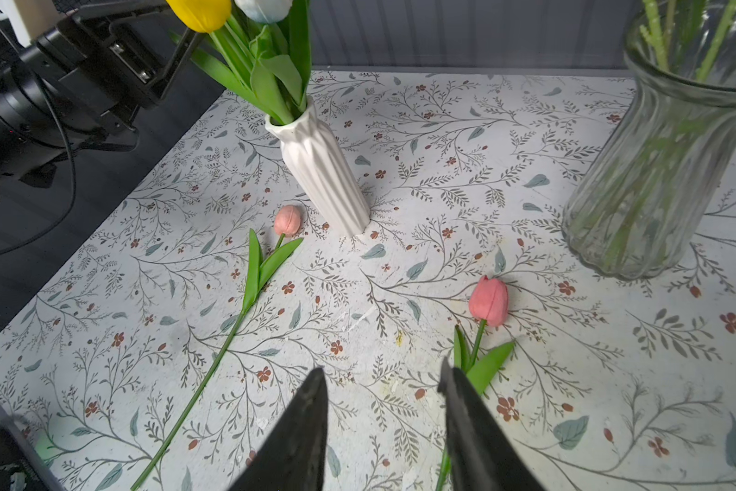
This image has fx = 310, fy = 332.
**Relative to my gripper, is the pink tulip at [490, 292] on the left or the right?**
right

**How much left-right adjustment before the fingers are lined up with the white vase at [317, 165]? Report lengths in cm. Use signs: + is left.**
+7.7

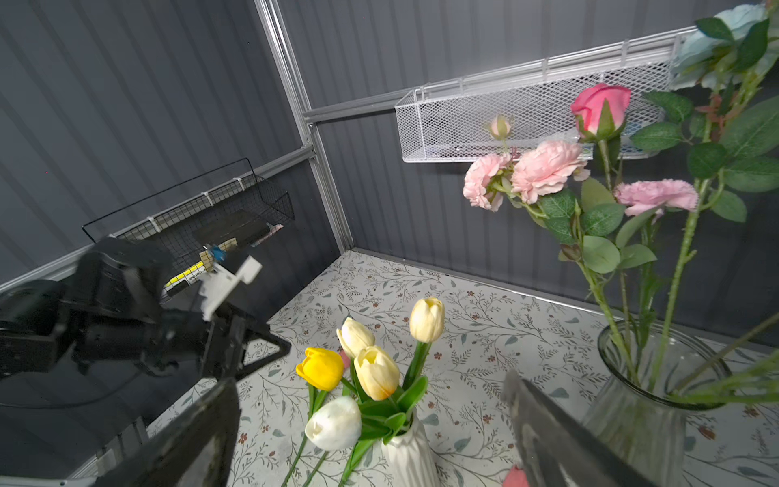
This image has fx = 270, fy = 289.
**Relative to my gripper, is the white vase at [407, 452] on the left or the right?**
right

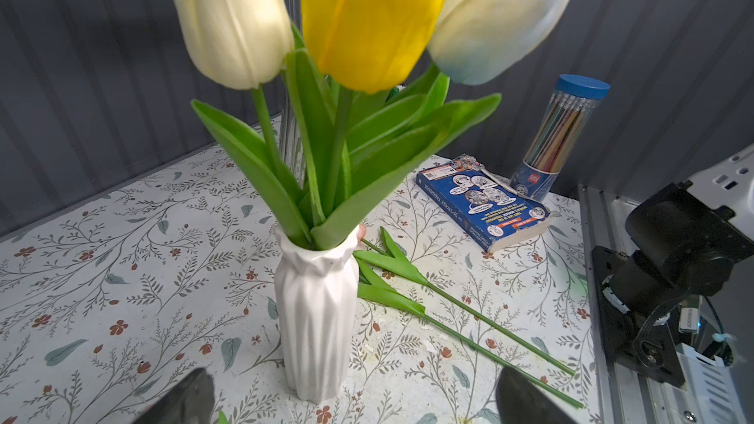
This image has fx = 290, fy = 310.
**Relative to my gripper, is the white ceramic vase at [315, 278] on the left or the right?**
left

